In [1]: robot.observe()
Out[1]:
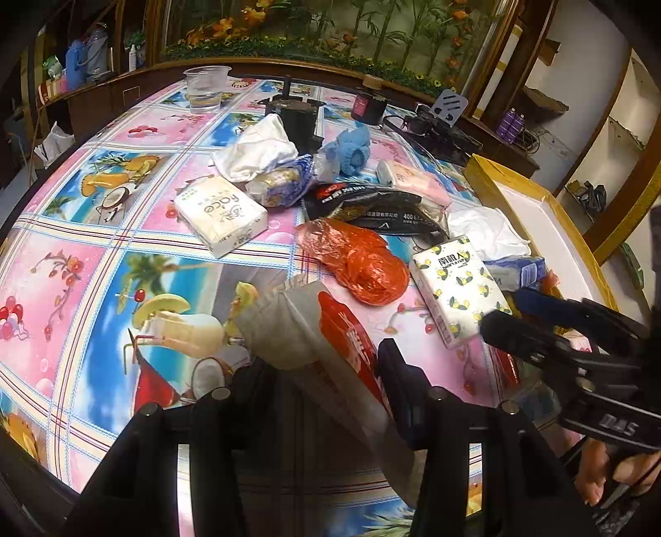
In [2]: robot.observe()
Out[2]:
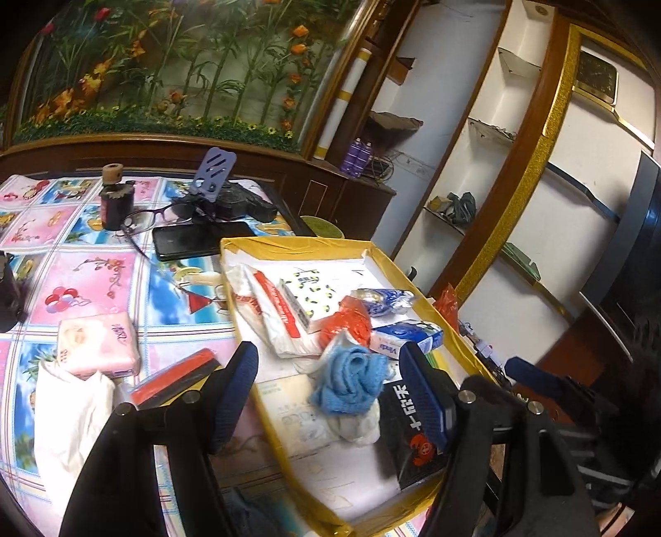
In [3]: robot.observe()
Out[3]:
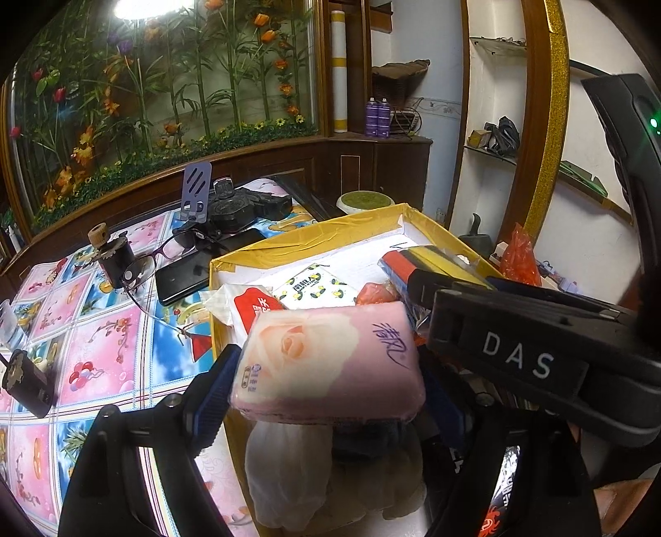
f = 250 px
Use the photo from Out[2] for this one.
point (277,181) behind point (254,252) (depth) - 40 in
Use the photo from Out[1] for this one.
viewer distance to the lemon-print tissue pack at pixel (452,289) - 6 in
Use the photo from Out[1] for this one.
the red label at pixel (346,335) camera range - 4 in
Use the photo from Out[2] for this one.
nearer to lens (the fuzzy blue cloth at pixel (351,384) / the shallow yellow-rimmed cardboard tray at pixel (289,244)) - The fuzzy blue cloth
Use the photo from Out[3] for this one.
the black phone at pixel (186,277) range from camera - 11 in
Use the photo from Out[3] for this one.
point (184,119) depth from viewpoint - 35 in
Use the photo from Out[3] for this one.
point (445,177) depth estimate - 51 in
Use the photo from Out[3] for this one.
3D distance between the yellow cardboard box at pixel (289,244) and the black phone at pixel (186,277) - 6 in
